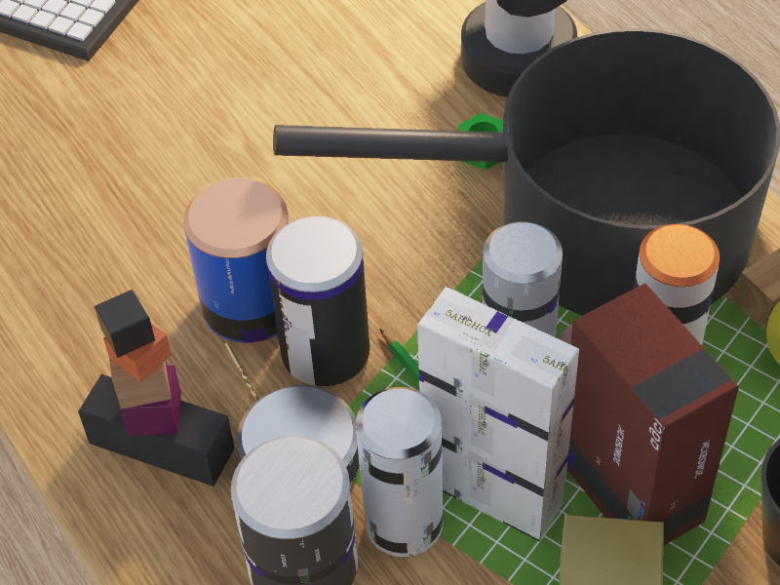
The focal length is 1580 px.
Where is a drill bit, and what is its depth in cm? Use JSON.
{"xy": [240, 369], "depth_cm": 116.5}
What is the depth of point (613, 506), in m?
1.06
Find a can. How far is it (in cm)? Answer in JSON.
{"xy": [401, 470], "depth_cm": 97.4}
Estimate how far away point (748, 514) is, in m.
1.08
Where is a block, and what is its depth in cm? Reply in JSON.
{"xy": [170, 452], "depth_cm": 109.2}
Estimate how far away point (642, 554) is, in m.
1.00
